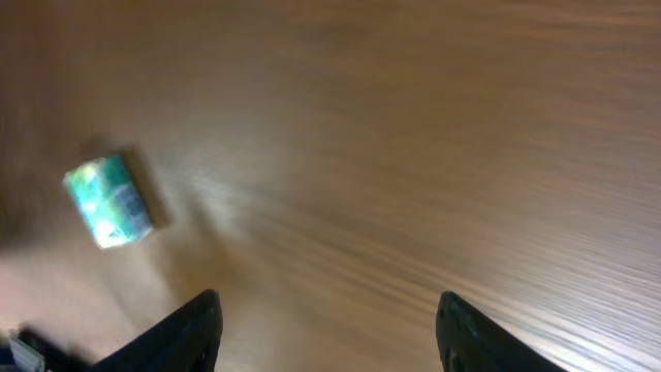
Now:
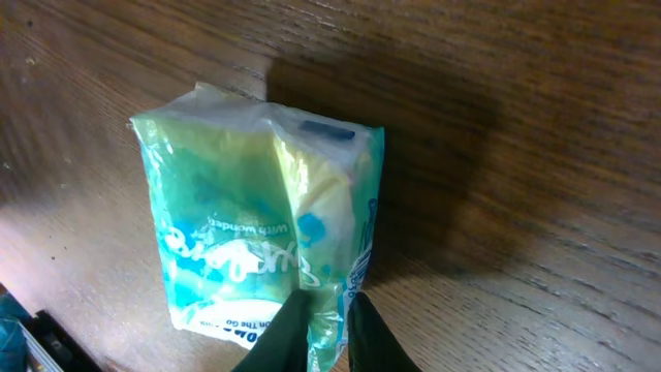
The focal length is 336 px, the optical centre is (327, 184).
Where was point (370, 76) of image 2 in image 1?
[128, 153]
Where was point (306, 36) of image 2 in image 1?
[113, 145]
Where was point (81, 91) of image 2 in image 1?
[49, 171]
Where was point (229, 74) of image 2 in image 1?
[98, 157]
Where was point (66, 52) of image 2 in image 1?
[42, 156]
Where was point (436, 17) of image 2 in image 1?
[134, 138]
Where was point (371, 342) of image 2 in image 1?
on the gripper
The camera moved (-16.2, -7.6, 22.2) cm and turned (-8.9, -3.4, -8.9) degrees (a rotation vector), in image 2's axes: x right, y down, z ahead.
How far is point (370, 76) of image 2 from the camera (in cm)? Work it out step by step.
Same point in image 1: (128, 153)
Lens distortion: small
With the camera's turn undone = (128, 153) rotated by (8.9, 3.4, 8.9) degrees = (159, 72)
Parallax in x = 159 − 370 = -211 px
Pixels from centre = 159 − 327 = -168 px
Depth = (focal length × move right − pixels from centre × move ahead) / parallax = (336 × (-16.2) − (-168) × 22.2) / (-211) = (-5443.2 − (-3729.6)) / (-211) = -1713.6 / (-211) = 8.1 cm
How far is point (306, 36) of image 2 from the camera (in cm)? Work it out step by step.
Same point in image 1: (113, 145)
Lens distortion: small
With the camera's turn undone = (113, 145) rotated by (8.9, 3.4, 8.9) degrees = (145, 62)
Parallax in x = 145 − 306 = -161 px
Pixels from centre = 145 − 327 = -182 px
Depth = (focal length × move right − pixels from centre × move ahead) / parallax = (336 × (-16.2) − (-182) × 22.2) / (-161) = (-5443.2 − (-4040.4)) / (-161) = -1402.8 / (-161) = 8.7 cm
